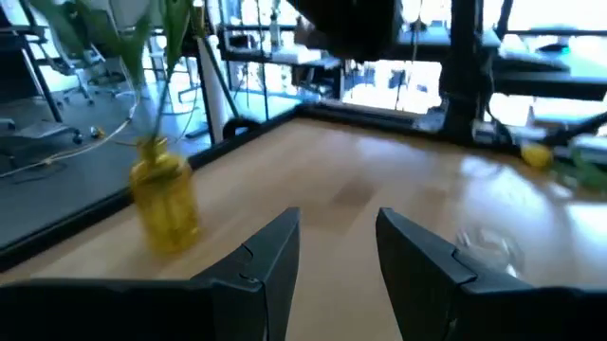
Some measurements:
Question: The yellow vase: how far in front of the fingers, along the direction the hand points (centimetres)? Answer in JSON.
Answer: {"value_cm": 21.5}

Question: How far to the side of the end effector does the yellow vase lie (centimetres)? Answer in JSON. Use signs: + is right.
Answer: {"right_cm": -16.7}

